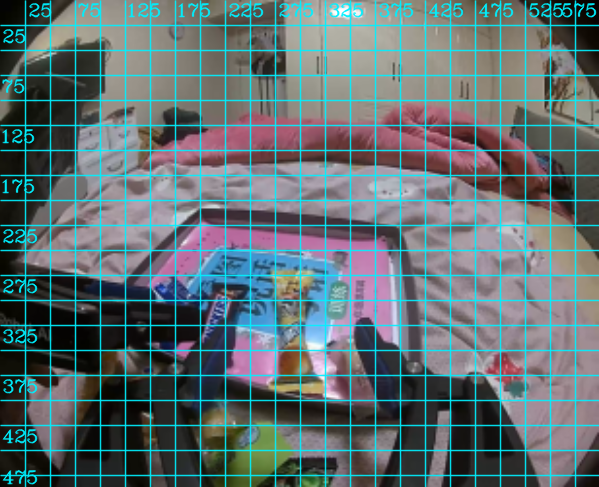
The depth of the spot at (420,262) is 9.9 inches.
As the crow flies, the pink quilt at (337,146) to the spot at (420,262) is 20.2 inches.
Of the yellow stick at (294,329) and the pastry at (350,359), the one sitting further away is the yellow stick.
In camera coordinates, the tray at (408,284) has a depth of 8.4 inches.
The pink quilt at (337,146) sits 24.6 inches from the camera.
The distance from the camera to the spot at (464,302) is 7.9 inches.
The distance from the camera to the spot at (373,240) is 11.5 inches.
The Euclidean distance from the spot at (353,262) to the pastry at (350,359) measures 5.9 inches.
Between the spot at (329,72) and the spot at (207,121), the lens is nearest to the spot at (329,72).
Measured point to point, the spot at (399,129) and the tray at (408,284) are 32.1 inches apart.
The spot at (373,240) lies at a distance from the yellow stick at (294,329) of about 7.1 inches.
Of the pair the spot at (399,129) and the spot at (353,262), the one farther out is the spot at (399,129).
